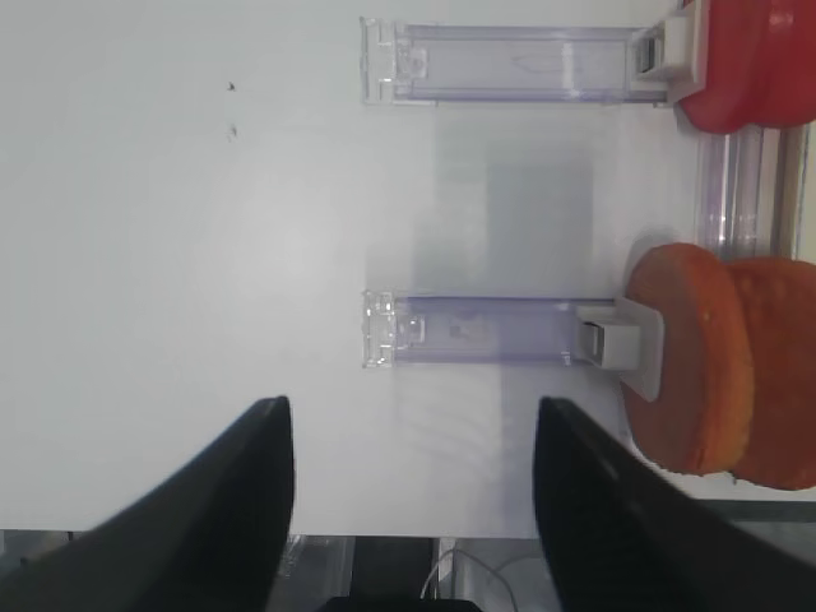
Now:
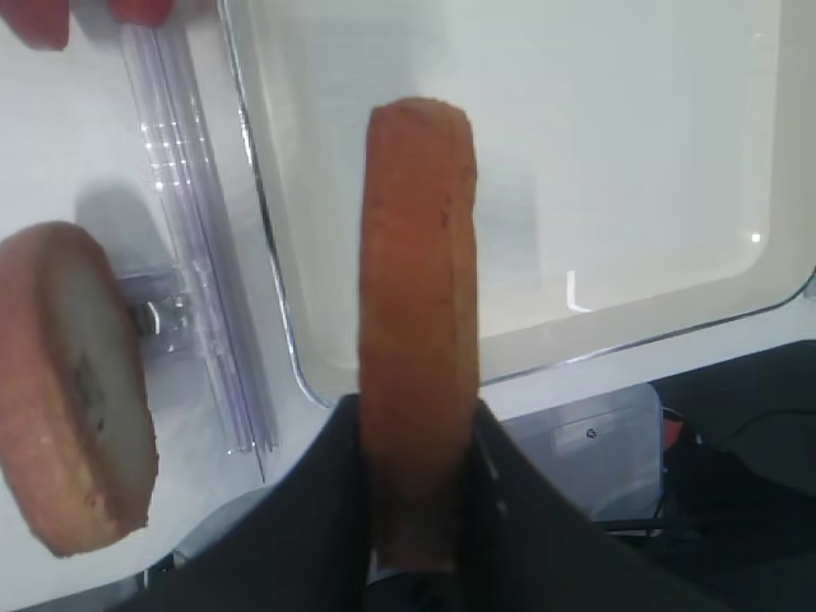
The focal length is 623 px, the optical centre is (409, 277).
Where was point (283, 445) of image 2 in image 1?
hidden
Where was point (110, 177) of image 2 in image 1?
[663, 225]
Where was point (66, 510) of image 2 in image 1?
[735, 429]
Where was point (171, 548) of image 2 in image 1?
hidden
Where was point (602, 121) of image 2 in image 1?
out of view
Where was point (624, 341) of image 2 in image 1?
out of view
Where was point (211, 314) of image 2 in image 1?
hidden
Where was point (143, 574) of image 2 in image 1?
hidden
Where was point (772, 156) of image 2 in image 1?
out of view
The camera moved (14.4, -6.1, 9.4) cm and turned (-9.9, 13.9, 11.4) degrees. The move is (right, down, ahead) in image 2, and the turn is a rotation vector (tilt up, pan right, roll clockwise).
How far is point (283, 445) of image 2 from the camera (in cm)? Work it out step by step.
Same point in image 1: hidden, so can't triangulate
Depth by eye ≈ 27.3 cm
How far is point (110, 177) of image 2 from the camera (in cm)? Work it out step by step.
Same point in image 1: (663, 225)
Lens distortion: small
Without the rotation = (663, 225) rotated by (9.9, -13.9, -11.4) degrees = (481, 87)
Disparity in x = 481 - 110 = 371 px
Pixels from centre = 481 - 409 = 72 px
Depth = (focal length · move right - pixels from centre · move ahead) / disparity = (623 · 14.4 - 72 · 9.4) / 371 = (8971.2 - 676.8) / 371 = 8294.4 / 371 = 22.4 cm
